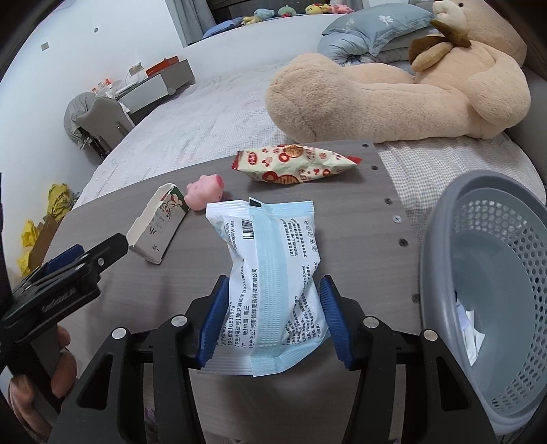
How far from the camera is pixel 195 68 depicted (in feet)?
4.082

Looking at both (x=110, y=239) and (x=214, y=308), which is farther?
(x=110, y=239)

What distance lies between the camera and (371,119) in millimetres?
321

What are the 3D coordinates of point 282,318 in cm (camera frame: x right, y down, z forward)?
(0.4, 4.1, 9.7)

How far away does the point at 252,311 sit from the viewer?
0.310 feet

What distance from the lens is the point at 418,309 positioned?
118mm

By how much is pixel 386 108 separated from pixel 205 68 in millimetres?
1643

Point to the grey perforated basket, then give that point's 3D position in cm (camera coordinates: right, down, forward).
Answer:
(444, 273), at (10.9, 2.6, 10.1)

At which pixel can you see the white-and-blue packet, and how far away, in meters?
(270, 270), 0.101 meters

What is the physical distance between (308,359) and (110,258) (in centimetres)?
15.7

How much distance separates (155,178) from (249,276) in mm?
302

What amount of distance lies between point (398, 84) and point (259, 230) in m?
0.498

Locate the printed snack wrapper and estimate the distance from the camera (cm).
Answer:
[297, 164], 20.4 cm

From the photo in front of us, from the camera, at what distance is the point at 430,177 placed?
321 mm

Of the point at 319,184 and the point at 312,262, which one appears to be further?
the point at 319,184

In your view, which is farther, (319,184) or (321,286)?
(319,184)

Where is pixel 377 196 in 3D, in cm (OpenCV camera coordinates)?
(9.9, -3.5, 18.4)

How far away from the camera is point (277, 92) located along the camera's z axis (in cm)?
29.3

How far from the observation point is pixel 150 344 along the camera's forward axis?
0.207 ft

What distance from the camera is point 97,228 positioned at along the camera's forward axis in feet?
0.908

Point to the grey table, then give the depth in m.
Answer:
(345, 219), 0.177 m
